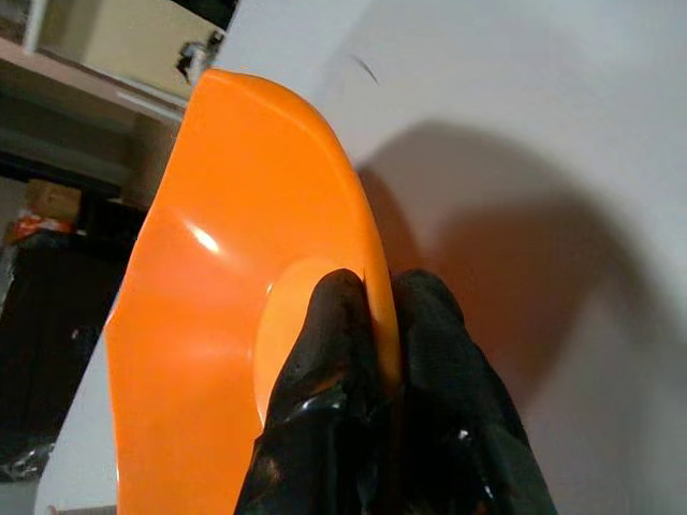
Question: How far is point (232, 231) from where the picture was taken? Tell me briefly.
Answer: Approximately 8.0 inches.

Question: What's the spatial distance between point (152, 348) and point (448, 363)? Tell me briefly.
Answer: Roughly 7.6 inches.

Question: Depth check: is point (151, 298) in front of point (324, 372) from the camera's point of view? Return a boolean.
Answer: false

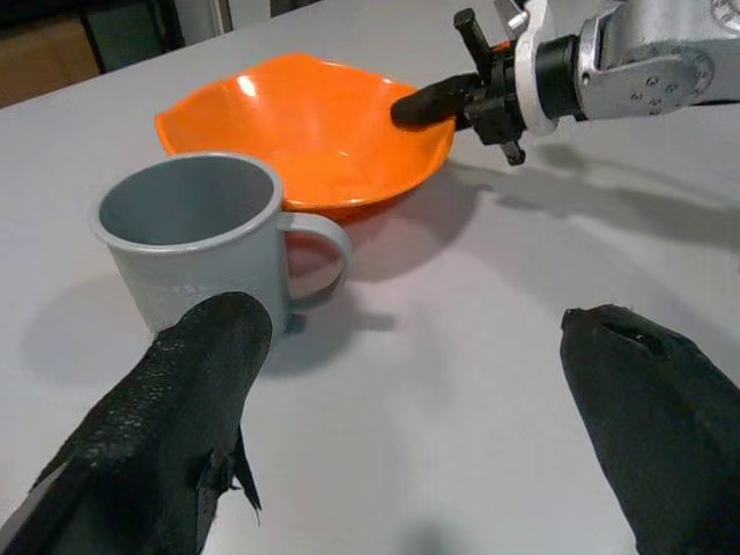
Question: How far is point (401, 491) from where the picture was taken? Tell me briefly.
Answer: Approximately 7.9 inches.

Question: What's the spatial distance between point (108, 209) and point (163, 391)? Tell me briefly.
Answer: Roughly 7.1 inches.

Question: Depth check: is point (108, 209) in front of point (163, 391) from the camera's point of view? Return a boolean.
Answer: false

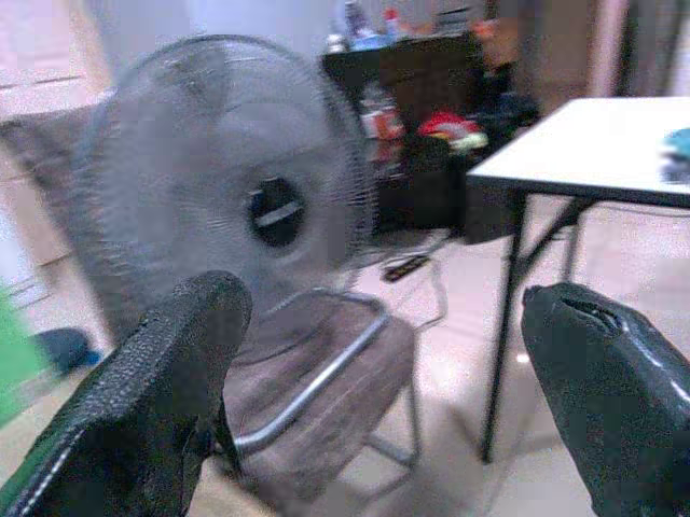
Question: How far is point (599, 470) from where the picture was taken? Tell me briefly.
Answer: Approximately 2.8 inches.

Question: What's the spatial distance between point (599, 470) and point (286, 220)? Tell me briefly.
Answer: Roughly 21.2 inches.

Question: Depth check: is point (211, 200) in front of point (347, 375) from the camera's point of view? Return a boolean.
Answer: true

